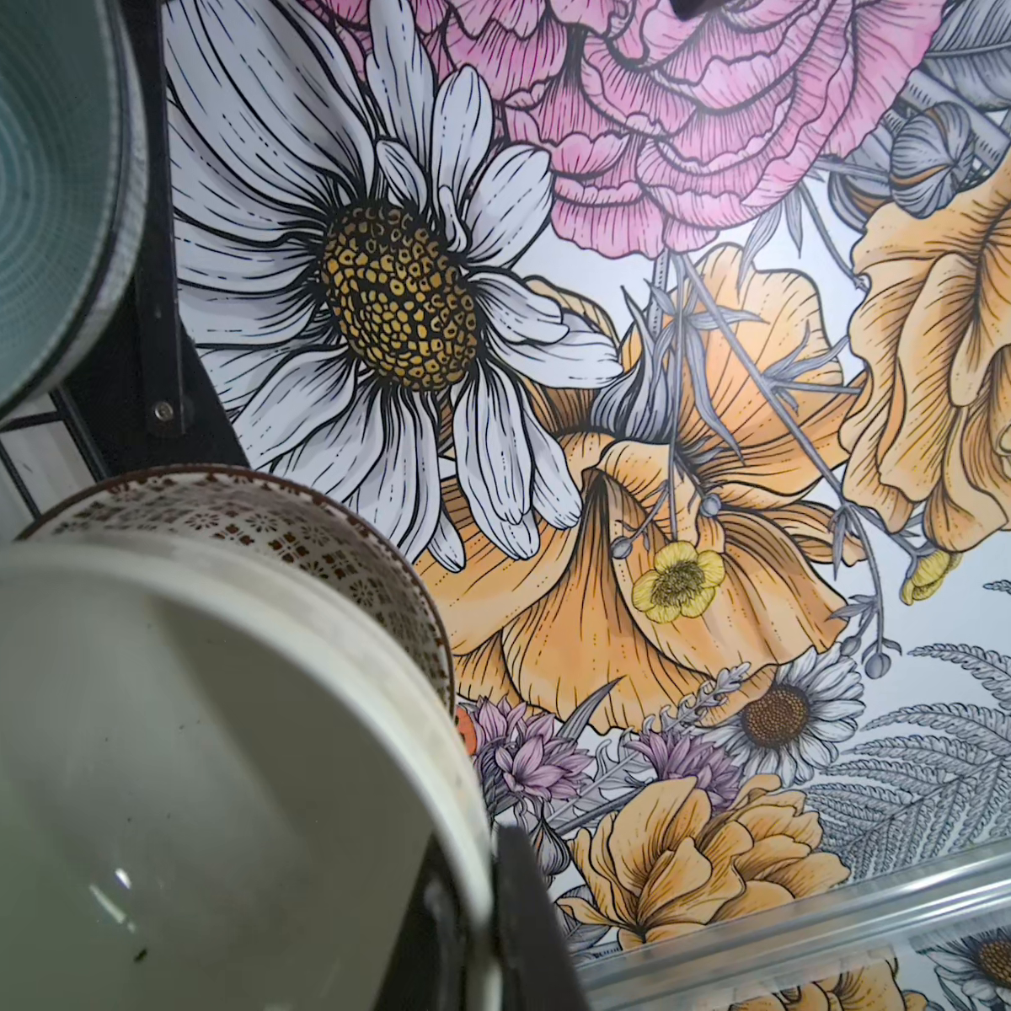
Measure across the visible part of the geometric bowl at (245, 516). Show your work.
True size ≈ 8.9 cm
Edges: (95, 485), (443, 627)
Size in the image = sqrt((443 - 95)^2 + (627 - 485)^2) = 376 px
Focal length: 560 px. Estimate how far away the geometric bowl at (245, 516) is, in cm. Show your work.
Distance from the camera = focal length * true size / size in the image = 560 * 8.9 / 376 = 13.3 cm
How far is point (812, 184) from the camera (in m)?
0.32
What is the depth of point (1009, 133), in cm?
32.0
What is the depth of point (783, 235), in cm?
32.9
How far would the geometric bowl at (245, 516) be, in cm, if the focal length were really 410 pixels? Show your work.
Distance from the camera = focal length * true size / size in the image = 410 * 8.9 / 376 = 9.7 cm
